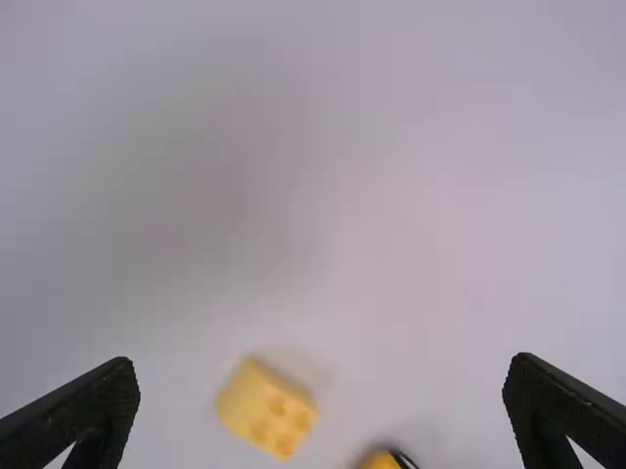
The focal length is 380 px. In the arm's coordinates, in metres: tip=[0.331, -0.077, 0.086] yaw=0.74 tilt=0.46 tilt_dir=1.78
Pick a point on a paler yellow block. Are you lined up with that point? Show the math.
Paler yellow block: at (264, 407)
Going straight down, the gripper lands at: (269, 288)
Error right in the picture: about -0.006 m
Error up in the picture: about -0.060 m
Picture right, in the arm's axes = (cos(yaw), sin(yaw)) = (cos(0.74), sin(0.74)) = (0.738, 0.674)
Picture up, in the arm's axes = (-sin(yaw), cos(yaw)) = (-0.674, 0.738)
Move = error right * picture right + error up * picture up = -0.006 * (0.738, 0.674) + (-0.060) * (-0.674, 0.738) = (0.036, -0.048) m
Goal = tip + move = (0.331, -0.077) + (0.036, -0.048) = (0.367, -0.125) m
Distance to move = sqrt(0.036^2 + (-0.048)^2) = 0.060 m
Lined up (within 0.02 m)? 0.060 >= 0.02, so no
